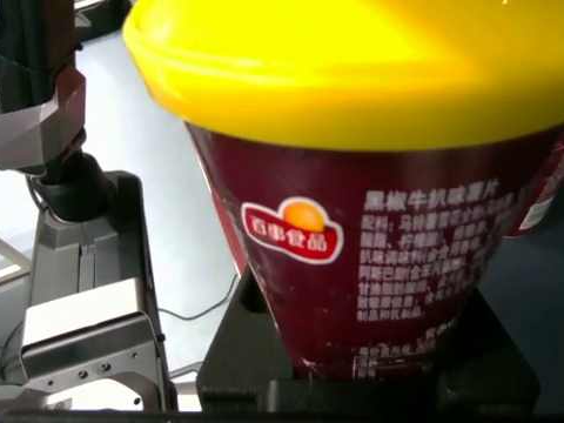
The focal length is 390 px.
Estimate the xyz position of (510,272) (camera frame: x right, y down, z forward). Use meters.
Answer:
(0.172, 0.046, 0.278)

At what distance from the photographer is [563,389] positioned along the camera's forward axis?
0.227 metres

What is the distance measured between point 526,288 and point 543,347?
43 mm

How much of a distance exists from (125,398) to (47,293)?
180 millimetres

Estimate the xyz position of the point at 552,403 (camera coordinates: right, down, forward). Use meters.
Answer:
(0.167, 0.118, 0.225)

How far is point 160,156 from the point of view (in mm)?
1753

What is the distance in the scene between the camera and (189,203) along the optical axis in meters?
1.544

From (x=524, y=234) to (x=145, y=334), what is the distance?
16.87 inches

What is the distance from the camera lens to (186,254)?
1.408 m

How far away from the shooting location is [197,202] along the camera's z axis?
1.536 m

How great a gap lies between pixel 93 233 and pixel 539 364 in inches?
21.38

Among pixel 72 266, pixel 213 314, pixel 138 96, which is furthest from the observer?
pixel 138 96

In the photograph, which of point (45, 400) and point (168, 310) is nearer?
point (45, 400)

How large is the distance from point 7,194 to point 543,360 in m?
2.179

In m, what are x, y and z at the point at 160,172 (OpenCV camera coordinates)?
(-0.512, -0.167, 1.697)

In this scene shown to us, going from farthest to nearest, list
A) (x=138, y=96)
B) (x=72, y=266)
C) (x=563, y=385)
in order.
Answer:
(x=138, y=96), (x=72, y=266), (x=563, y=385)

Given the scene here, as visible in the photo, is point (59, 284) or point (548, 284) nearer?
point (548, 284)

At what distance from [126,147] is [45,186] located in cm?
141.0

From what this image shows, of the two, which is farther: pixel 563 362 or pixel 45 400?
pixel 45 400

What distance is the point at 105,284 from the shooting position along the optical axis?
51.1 centimetres

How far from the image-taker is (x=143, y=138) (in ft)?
6.109

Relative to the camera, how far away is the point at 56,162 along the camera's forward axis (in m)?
0.496

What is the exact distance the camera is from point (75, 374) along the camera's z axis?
470 millimetres
